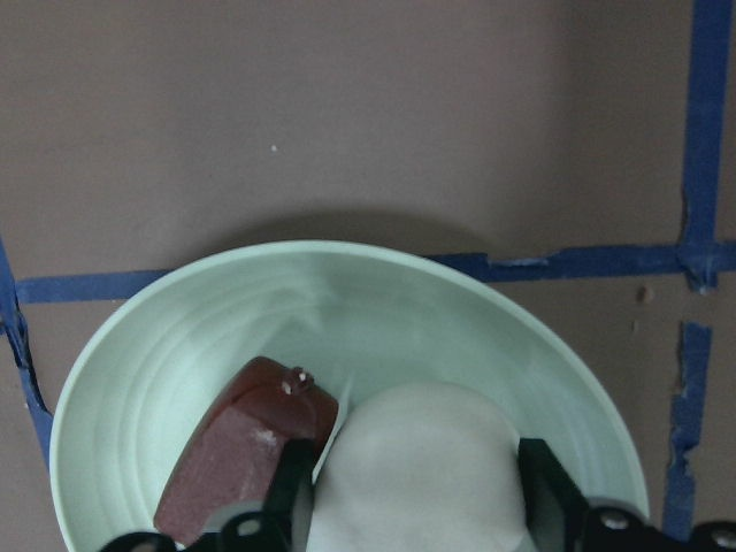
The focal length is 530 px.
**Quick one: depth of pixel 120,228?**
About 18.6 centimetres

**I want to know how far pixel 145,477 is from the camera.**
About 20.4 centimetres

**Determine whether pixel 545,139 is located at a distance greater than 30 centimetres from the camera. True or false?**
False

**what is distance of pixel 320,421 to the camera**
About 15.9 centimetres

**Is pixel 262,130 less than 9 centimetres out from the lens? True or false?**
False

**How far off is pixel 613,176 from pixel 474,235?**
About 4.4 centimetres

